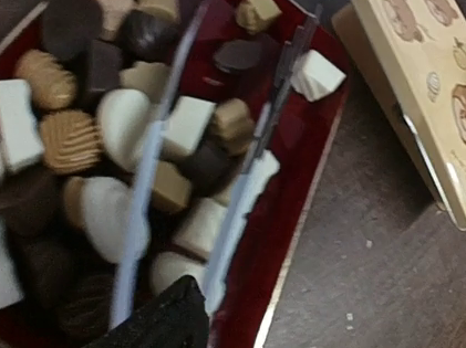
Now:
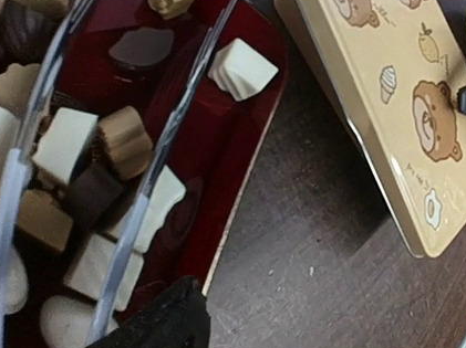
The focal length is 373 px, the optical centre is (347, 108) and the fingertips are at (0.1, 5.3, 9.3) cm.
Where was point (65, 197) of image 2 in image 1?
[186, 166]
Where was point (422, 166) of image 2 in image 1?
[462, 152]
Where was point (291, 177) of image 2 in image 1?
[352, 165]
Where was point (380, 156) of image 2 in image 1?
[430, 143]
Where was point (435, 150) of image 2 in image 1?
out of view
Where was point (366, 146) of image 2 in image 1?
[420, 135]
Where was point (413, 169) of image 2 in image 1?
[456, 154]
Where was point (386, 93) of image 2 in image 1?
[433, 93]
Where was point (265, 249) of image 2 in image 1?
[333, 222]
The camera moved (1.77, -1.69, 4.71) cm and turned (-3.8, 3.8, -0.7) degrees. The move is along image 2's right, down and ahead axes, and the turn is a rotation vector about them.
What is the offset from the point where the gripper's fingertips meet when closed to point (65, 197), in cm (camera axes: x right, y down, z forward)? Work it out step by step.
In image 1: (186, 166)
Lens distortion: too large to triangulate
Depth: about 10.3 cm
Right of the camera: about -9.9 cm
Down from the camera: about 3.1 cm
Offset = (right, down, depth) - fingertips = (-9.9, 3.1, 10.3) - (0.1, 5.3, 9.3) = (-10.0, -2.2, 1.0) cm
If I closed now, would that point be between the fingertips? no
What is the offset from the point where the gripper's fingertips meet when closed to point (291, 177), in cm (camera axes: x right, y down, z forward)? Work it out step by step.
In image 1: (352, 165)
Lens distortion: small
Without the rotation = (352, 165) rotated by (3.8, -3.8, 0.7) degrees = (327, 140)
Disparity in y = 140 - 177 = -37 px
Pixels from centre = 140 - 108 = 32 px
Depth = (focal length * move down - pixels from centre * move ahead) / disparity = (373 * (-1.69) - 32 * 4.71) / (-37) = (-630.37 - 150.72) / (-37) = -781.09 / (-37) = 21.1 cm
Right of the camera = (x - centre x) * depth / focal length = (291 - 347) * 21.1 / 373 = -3.2 cm
Down from the camera = (y - centre y) * depth / focal length = (177 - 108) * 21.1 / 373 = 3.9 cm
Offset = (right, down, depth) - fingertips = (-3.2, 3.9, 21.1) - (0.1, 5.3, 9.3) = (-3.3, -1.4, 11.8) cm
If I closed now, would that point be between the fingertips? no
